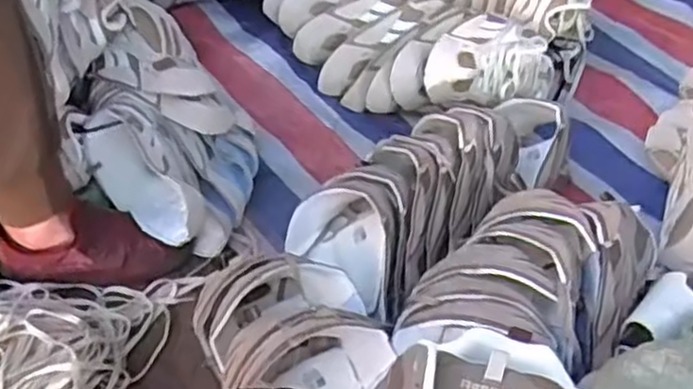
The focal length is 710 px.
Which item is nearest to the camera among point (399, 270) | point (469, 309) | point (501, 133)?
point (469, 309)

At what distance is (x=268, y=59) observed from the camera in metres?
1.16

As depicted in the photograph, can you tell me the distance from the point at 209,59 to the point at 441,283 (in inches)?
24.59

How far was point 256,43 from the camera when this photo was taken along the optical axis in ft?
3.86

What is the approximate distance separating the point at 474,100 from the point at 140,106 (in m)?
0.46

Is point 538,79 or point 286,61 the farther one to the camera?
point 286,61

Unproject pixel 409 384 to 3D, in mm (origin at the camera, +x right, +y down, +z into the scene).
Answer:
(38, 114, 427)

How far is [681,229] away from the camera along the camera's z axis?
0.90 metres

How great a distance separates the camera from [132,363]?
2.852 ft

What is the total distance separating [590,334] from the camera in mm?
774

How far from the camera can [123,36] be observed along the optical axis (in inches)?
36.83

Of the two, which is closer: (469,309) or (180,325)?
(469,309)

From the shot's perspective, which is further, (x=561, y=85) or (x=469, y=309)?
(x=561, y=85)

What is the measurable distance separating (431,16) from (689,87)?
410 millimetres

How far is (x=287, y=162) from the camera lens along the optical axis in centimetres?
102.7

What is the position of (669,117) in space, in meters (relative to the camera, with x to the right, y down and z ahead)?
(0.480, -0.114, 1.061)

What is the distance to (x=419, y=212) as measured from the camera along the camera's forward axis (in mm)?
855

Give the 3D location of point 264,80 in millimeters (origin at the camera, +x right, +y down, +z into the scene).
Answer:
(-127, -177, 1114)

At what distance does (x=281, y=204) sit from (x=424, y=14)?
0.34m

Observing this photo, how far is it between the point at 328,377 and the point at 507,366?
1.178ft

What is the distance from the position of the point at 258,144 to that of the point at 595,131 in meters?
0.52

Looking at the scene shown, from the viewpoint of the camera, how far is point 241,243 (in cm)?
95.9

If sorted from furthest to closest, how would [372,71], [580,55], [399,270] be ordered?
[580,55] → [372,71] → [399,270]
